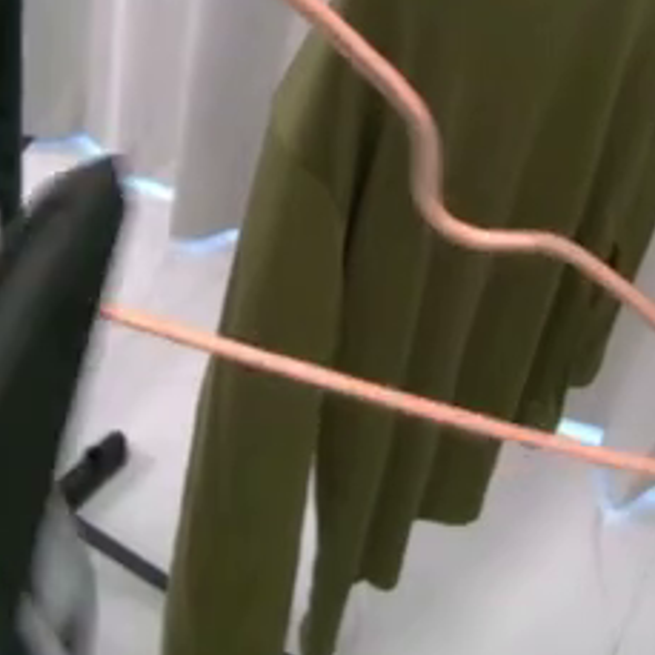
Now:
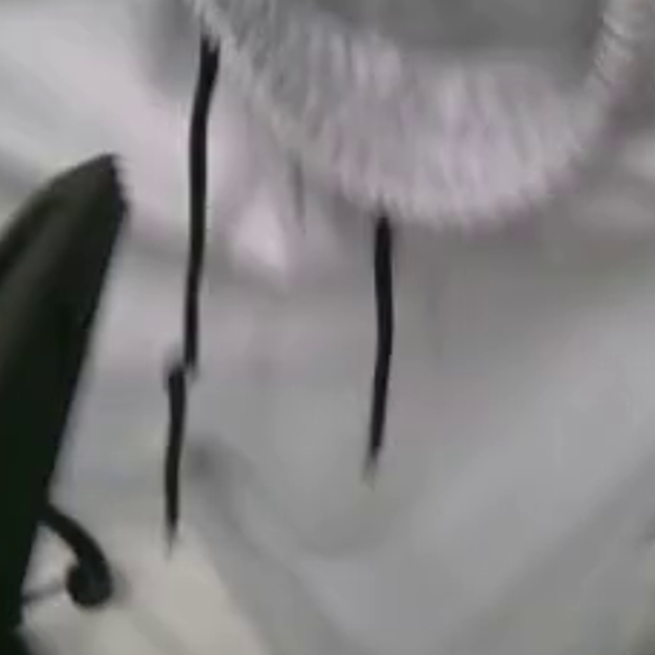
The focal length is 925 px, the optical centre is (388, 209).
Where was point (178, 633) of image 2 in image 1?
out of view
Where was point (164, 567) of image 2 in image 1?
out of view
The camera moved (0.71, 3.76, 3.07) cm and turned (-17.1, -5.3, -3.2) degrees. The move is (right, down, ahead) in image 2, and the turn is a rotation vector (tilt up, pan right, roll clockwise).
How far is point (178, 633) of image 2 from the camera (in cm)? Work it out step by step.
In image 1: out of view, so can't triangulate
Estimated depth ≈ 92.8 cm
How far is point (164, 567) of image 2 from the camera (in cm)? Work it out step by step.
In image 1: out of view, so can't triangulate
Estimated depth ≈ 95.1 cm
